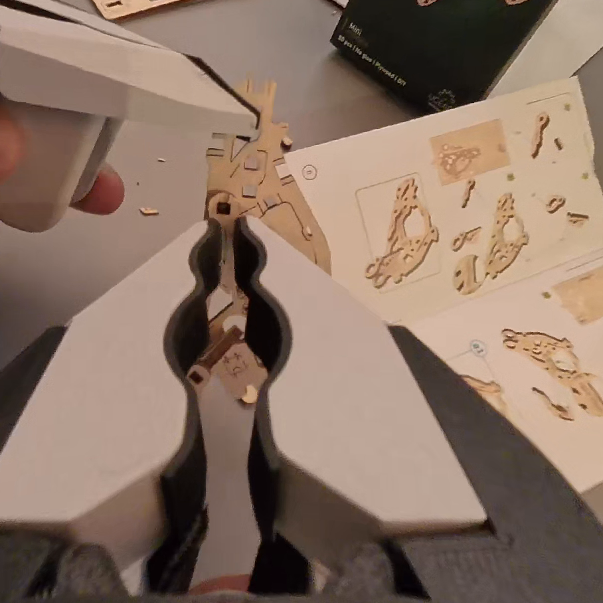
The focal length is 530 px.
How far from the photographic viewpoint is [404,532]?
0.07 meters

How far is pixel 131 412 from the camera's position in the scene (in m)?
0.08

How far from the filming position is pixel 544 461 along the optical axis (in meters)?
0.08

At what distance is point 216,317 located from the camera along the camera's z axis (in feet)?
0.59

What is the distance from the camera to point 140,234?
0.24 meters

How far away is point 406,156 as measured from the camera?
241mm

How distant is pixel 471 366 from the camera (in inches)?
9.78

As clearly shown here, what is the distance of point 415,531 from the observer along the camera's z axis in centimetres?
6.7
